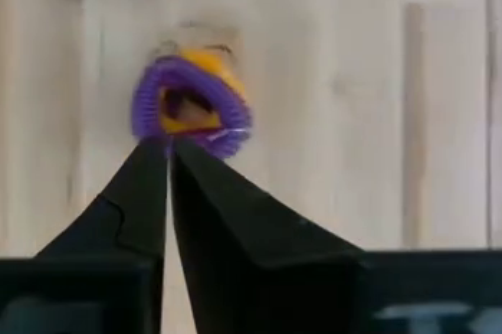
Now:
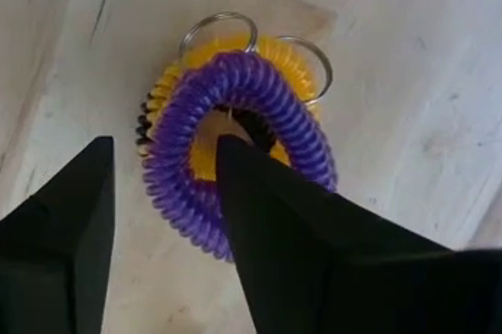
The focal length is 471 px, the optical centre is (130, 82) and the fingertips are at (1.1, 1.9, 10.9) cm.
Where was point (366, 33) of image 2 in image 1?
[263, 32]
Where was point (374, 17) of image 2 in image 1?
[265, 21]
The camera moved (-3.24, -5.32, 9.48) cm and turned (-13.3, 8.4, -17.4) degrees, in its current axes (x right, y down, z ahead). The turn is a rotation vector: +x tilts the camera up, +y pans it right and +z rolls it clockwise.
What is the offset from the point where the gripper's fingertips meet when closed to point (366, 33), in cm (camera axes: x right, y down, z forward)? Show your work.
Same point in image 1: (263, 32)
Lens distortion: small
Without the rotation = (263, 32) rotated by (13.3, -8.4, 17.4) degrees = (221, -45)
Shift in x = 221 − 366 = -145 px
Pixels from centre = 221 − 130 = 91 px
Depth = (focal length × move right − pixels from centre × move ahead) / shift = (471 × (-3.24) − 91 × 9.48) / (-145) = (-1526.04 − 862.68) / (-145) = -2388.72 / (-145) = 16.5 cm
Right of the camera = (x − centre x) × depth / focal length = (366 − 130) × 16.5 / 471 = 8.3 cm
Down from the camera = (y − centre y) × depth / focal length = (33 − 82) × 16.5 / 471 = -1.7 cm
From the fingertips = (right, down, depth) − fingertips = (8.3, -1.7, 16.5) − (1.1, 1.9, 10.9) = (7.2, -3.6, 5.6) cm
Would closing now pinch that exact spot? no
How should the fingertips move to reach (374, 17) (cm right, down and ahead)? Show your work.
Same point in image 1: (265, 21)
Lens distortion: small
Without the rotation = (265, 21) rotated by (13.3, -8.4, 17.4) degrees = (227, -55)
Shift in x = 227 − 374 = -147 px
Pixels from centre = 227 − 130 = 97 px
Depth = (focal length × move right − pixels from centre × move ahead) / shift = (471 × (-3.24) − 97 × 9.48) / (-147) = (-1526.04 − 919.56) / (-147) = -2445.6 / (-147) = 16.6 cm
Right of the camera = (x − centre x) × depth / focal length = (374 − 130) × 16.6 / 471 = 8.6 cm
Down from the camera = (y − centre y) × depth / focal length = (17 − 82) × 16.6 / 471 = -2.3 cm
From the fingertips = (right, down, depth) − fingertips = (8.6, -2.3, 16.6) − (1.1, 1.9, 10.9) = (7.5, -4.2, 5.7) cm
Would closing now pinch that exact spot? no
